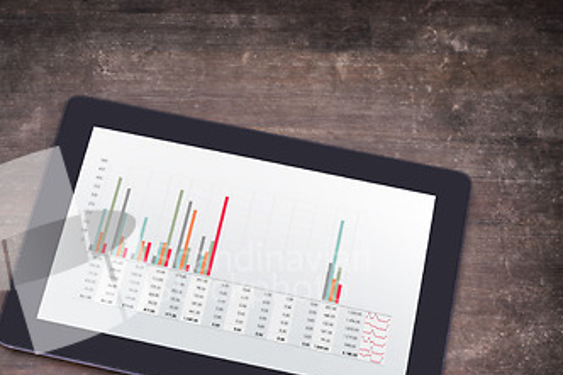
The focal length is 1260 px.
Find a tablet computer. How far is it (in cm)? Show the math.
Location: (245, 263)
Endpoints: (34, 226), (451, 304)
Span in the image = √((451 − 34)² + (304 − 226)²) = 424 px
Actual span ≈ 25.3 cm
Depth = focal length × actual span / span in the image = 1260 × 25.3 / 424 = 75.2 cm
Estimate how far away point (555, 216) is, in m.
0.78
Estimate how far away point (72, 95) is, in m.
0.79
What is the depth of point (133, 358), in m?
0.74
